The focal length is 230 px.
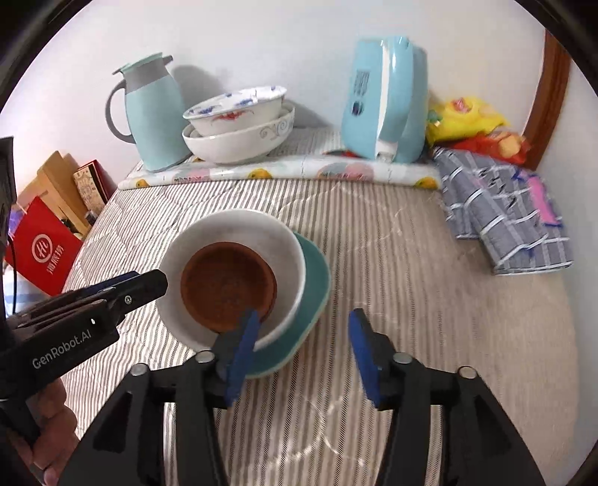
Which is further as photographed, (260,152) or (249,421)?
(260,152)

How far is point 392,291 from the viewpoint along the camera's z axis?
223 mm

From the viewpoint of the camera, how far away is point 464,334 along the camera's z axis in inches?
7.40

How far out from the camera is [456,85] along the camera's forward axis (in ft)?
0.97

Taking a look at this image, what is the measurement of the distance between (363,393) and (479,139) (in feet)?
1.39

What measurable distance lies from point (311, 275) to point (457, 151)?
0.941 feet

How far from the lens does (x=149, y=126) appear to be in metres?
0.30

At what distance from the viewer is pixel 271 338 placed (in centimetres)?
14.0

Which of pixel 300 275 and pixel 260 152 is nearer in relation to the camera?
pixel 300 275

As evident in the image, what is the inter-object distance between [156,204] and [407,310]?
396 millimetres

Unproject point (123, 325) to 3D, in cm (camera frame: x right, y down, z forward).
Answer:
(-22.5, 8.9, 21.1)

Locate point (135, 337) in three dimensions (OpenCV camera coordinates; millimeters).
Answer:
(-198, 97, 204)

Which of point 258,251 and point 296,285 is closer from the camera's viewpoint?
point 296,285

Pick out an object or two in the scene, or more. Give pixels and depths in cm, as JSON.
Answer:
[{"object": "teal plate", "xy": [318, 277], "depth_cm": 19.2}]

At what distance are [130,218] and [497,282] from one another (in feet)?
1.86

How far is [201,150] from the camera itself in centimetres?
29.6

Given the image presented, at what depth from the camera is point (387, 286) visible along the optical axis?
8.87 inches

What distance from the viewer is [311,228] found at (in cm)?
27.3
